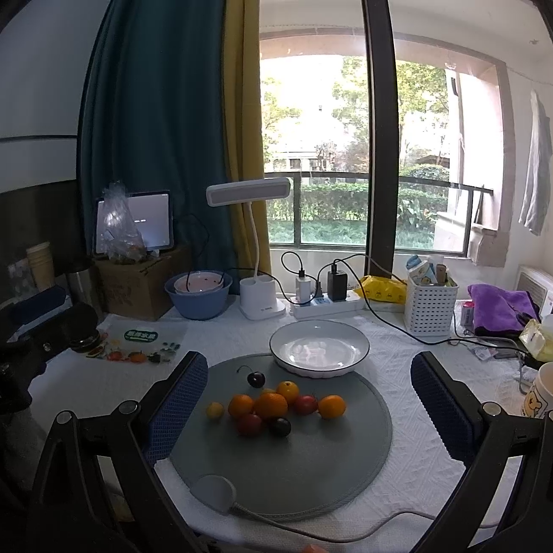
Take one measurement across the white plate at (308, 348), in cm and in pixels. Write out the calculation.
Real span ≈ 17.4 cm
Opposite edges: (270, 349), (369, 349)
Apparent span = 369 - 270 = 99 px
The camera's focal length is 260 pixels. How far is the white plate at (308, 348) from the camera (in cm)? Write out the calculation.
Depth = focal length × real span / apparent span = 260 × 17.4 / 99 = 45.7 cm
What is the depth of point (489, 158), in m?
1.61
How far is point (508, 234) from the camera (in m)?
1.72
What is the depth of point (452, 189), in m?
1.94
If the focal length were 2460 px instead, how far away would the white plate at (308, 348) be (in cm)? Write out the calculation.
Depth = focal length × real span / apparent span = 2460 × 17.4 / 99 = 432.4 cm
